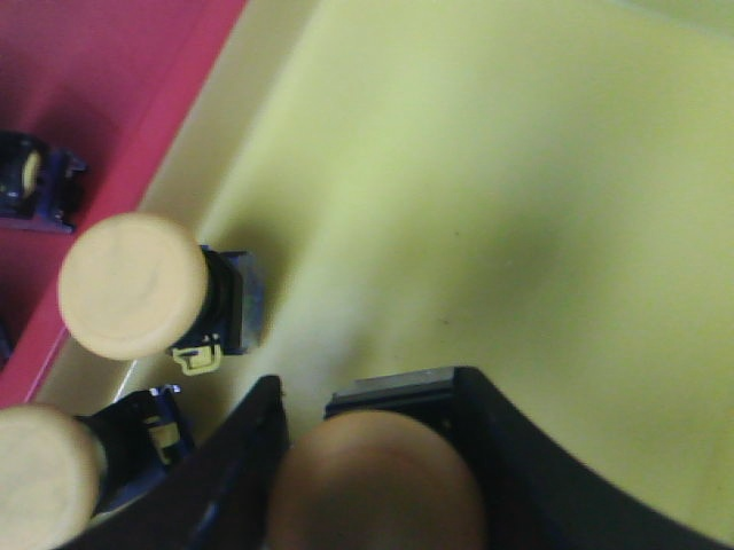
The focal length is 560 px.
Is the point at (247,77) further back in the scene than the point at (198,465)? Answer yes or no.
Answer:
Yes
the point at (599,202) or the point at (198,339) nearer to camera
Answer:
point at (198,339)
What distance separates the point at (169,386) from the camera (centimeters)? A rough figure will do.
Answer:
20
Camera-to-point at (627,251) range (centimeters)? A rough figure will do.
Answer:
21
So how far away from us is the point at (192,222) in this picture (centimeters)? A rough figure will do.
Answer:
22
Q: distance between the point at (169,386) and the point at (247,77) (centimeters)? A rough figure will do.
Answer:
12
